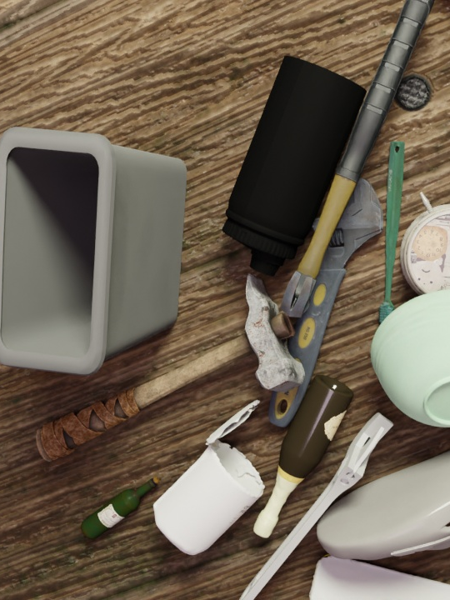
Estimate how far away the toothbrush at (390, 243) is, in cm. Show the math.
Opposite edges: (398, 141), (386, 317)
Physical size across the view ≈ 17.9 cm
Apparent size = √((398 − 386)² + (317 − 141)²) = 176 px
Focal length ≈ 760 px
Depth = focal length × physical size ÷ apparent size = 760 × 17.9 ÷ 176 = 77.3 cm
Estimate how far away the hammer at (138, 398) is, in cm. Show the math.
Opposite edges: (44, 461), (270, 296)
Physical size across the view ≈ 29.4 cm
Apparent size = √((270 − 44)² + (461 − 296)²) = 280 px
Depth = focal length × physical size ÷ apparent size = 760 × 29.4 ÷ 280 = 79.8 cm
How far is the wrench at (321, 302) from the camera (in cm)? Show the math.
Opposite edges: (374, 193), (270, 420)
Physical size across the view ≈ 25.9 cm
Apparent size = √((374 − 270)² + (420 − 193)²) = 250 px
Depth = focal length × physical size ÷ apparent size = 760 × 25.9 ÷ 250 = 78.7 cm
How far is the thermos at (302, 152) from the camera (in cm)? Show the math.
Opposite edges: (327, 69), (250, 267)
Physical size across the view ≈ 20.7 cm
Apparent size = √((327 − 250)² + (267 − 69)²) = 212 px
Depth = focal length × physical size ÷ apparent size = 760 × 20.7 ÷ 212 = 74.2 cm
